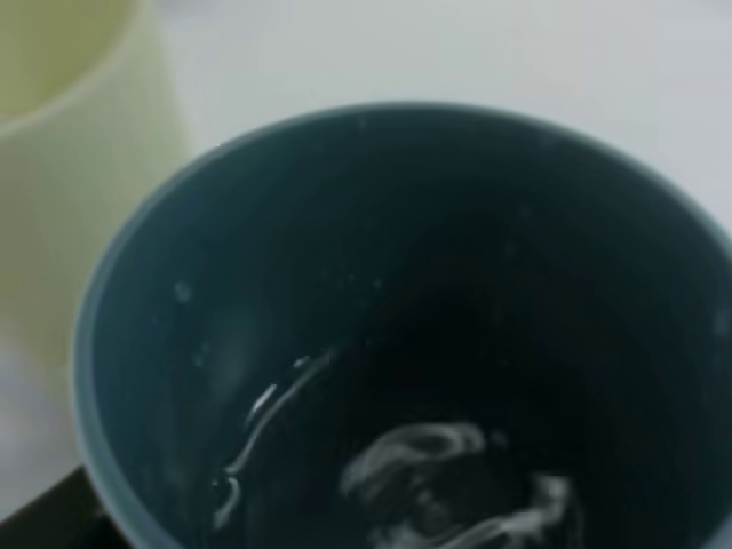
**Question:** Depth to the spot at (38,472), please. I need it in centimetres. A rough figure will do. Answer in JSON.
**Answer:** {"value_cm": 15}

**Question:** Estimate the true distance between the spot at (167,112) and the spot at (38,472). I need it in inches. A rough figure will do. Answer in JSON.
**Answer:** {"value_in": 3}

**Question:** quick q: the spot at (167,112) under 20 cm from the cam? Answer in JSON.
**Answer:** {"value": true}

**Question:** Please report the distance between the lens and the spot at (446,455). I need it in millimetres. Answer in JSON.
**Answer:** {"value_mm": 139}

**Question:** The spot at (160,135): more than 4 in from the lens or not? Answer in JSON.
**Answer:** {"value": true}

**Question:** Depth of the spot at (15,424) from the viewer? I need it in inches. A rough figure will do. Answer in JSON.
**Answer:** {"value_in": 6}

